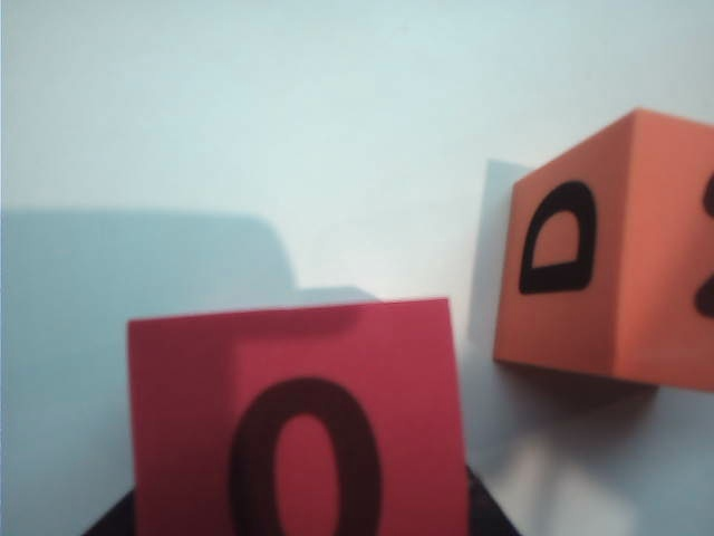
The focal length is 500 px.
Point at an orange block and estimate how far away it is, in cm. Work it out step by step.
Location: (608, 289)
Endpoints: (603, 374), (632, 112)
Apparent size = √((632 - 603)² + (374 - 112)²) = 264 px
Physical size ≈ 4.9 cm
Depth = focal length × physical size / apparent size = 500 × 4.9 / 264 = 9.3 cm
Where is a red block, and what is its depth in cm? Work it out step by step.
Location: (286, 421)
Endpoints: (133, 432), (460, 417)
Apparent size = √((460 - 133)² + (432 - 417)²) = 327 px
Physical size ≈ 5.0 cm
Depth = focal length × physical size / apparent size = 500 × 5.0 / 327 = 7.6 cm
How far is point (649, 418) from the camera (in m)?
0.143
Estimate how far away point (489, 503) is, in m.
0.082
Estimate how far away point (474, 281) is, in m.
0.138
